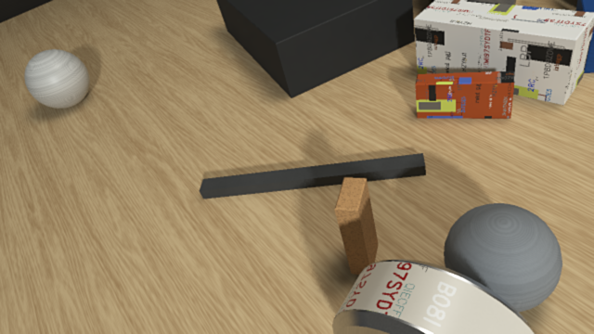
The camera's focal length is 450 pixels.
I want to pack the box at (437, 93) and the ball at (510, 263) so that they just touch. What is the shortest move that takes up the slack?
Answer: 12.6 centimetres.
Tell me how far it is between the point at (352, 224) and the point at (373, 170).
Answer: 9.4 centimetres.
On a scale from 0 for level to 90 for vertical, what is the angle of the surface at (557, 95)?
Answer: 90 degrees.
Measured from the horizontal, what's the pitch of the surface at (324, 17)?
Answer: 2 degrees.
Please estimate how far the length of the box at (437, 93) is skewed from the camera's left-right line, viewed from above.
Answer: 18 degrees.
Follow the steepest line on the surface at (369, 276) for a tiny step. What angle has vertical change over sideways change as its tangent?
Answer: 43 degrees.
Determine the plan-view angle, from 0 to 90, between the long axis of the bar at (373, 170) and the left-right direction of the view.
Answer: 5 degrees.
